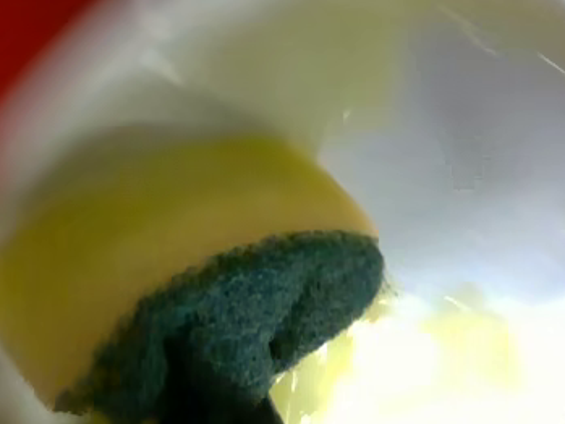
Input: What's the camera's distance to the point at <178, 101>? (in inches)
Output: Roughly 3.4 inches.
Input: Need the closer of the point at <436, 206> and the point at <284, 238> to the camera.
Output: The point at <284, 238>.
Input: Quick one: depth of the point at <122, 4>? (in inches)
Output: Roughly 3.0 inches.
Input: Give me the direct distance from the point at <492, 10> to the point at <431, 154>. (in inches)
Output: Roughly 1.1 inches.
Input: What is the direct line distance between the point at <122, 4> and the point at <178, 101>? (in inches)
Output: Roughly 0.7 inches.
